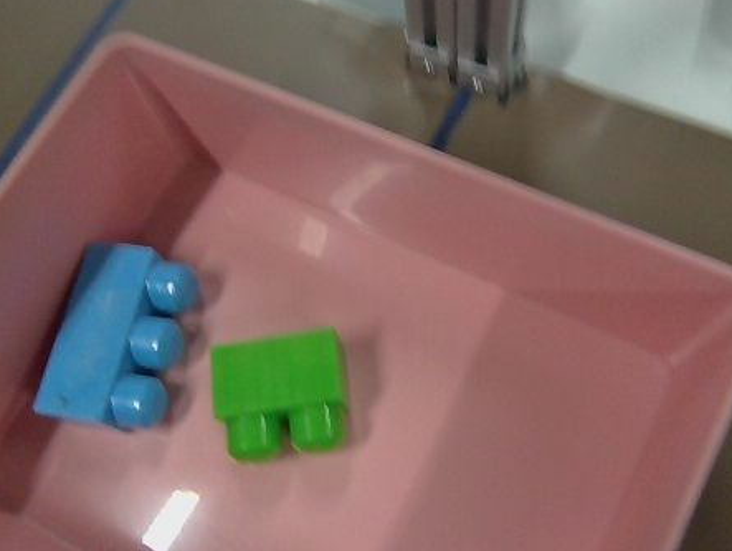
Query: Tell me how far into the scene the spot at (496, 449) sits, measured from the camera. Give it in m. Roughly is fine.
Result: Close to 0.38m.
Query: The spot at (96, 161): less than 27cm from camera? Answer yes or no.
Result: no
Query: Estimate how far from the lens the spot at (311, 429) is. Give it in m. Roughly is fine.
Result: About 0.36m from the camera.
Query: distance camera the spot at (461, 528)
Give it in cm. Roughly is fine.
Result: I'd estimate 37cm.
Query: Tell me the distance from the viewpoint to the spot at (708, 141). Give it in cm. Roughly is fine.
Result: Roughly 43cm from the viewpoint.
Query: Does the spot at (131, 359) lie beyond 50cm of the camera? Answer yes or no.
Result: no
